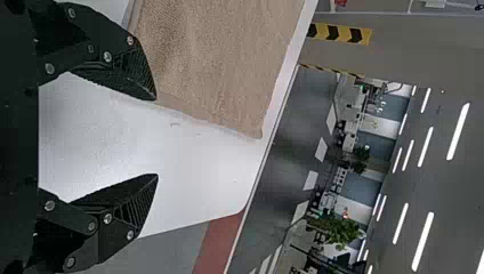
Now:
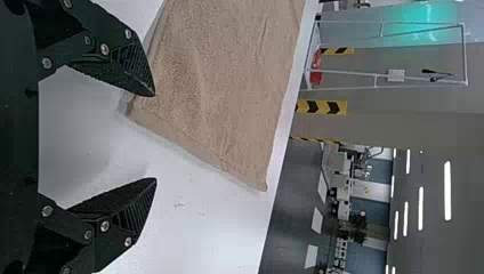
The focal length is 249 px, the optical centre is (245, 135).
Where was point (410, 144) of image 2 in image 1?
[432, 84]
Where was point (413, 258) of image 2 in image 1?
[405, 190]
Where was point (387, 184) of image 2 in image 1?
[398, 121]
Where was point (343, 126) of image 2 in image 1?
[362, 57]
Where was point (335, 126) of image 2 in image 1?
[354, 56]
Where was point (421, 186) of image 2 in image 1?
[432, 126]
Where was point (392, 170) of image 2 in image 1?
[406, 108]
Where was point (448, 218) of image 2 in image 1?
[449, 158]
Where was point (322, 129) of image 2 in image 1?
[340, 59]
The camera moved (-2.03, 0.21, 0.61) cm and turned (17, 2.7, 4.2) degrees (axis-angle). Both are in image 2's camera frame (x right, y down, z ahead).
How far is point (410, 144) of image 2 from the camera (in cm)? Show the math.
Match in image 1: (432, 84)
Lens distortion: small
Without the rotation = (432, 84) rotated by (-17, -2.7, -4.2) degrees = (409, 147)
Disparity in y = 147 − 144 = 3 px, too small to triangulate
Estimated depth ≈ 242.3 cm
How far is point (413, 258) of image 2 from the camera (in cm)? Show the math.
Match in image 1: (405, 190)
Lens distortion: small
Without the rotation = (405, 190) rotated by (-17, -2.7, -4.2) degrees = (412, 259)
Disparity in x = 412 − 413 = -1 px, too small to triangulate
Estimated depth ≈ 737.4 cm
